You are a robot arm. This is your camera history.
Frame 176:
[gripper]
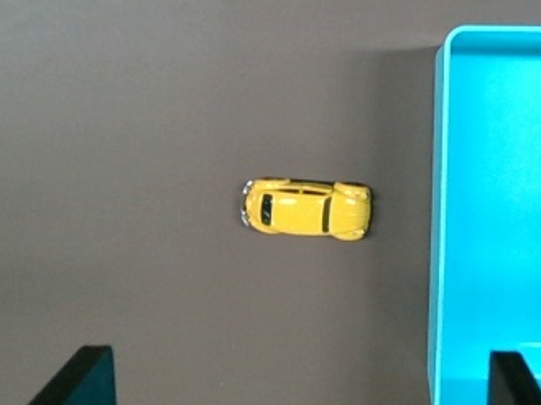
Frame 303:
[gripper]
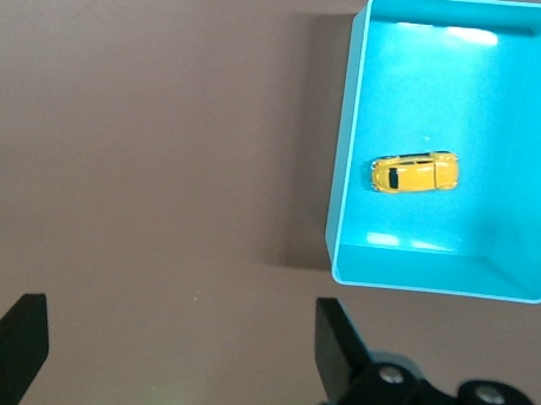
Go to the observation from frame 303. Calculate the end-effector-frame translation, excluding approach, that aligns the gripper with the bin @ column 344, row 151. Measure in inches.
Right: 6.4 in, up: 0.2 in
